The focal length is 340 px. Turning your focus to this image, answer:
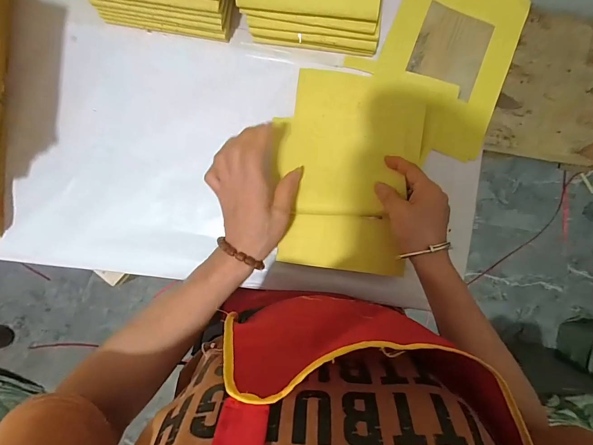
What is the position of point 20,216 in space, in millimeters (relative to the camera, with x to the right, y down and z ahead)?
(-343, -7, 455)

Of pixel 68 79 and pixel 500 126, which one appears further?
pixel 500 126

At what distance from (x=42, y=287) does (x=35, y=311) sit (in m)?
0.104

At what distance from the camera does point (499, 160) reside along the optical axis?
1.322 meters

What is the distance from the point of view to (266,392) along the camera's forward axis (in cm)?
19.3

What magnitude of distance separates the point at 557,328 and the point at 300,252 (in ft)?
4.895

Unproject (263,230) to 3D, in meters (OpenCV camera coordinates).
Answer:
(-0.030, 0.008, 0.334)

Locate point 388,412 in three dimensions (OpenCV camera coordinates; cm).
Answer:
(5.3, 10.8, 18.9)

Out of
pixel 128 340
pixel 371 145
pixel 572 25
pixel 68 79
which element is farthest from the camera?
pixel 572 25

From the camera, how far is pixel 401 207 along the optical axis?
347mm

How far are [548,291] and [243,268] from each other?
4.907ft

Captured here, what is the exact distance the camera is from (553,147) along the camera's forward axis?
3.989ft

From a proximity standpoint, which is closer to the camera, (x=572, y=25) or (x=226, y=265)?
(x=226, y=265)

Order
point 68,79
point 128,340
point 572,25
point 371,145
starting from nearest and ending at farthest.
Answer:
point 128,340
point 371,145
point 68,79
point 572,25

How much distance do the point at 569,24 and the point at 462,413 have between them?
157.3cm

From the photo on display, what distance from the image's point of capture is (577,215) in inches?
52.15

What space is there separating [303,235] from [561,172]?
138.6 centimetres

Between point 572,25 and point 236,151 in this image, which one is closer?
point 236,151

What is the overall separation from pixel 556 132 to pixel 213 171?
138.1 centimetres

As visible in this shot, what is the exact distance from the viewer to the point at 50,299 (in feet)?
4.505

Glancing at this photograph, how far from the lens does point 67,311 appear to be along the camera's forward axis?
1365 millimetres

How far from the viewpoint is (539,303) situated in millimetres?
1336

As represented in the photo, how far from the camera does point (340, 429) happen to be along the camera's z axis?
18.1cm
